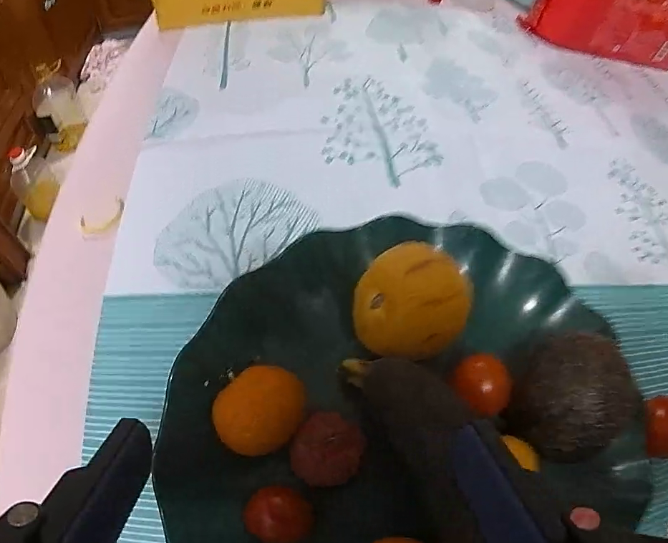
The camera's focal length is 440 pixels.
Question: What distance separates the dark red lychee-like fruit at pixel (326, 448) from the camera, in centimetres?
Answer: 16.3 centimetres

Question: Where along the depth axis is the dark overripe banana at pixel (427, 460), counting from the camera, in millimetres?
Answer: 140 millimetres

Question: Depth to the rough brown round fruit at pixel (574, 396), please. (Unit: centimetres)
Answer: 15.4 centimetres

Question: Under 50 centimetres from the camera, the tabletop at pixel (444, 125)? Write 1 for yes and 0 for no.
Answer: 1

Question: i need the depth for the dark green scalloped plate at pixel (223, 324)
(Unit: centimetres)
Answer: 19.7 centimetres

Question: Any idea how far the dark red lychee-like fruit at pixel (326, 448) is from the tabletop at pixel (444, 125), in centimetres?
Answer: 25.6 centimetres

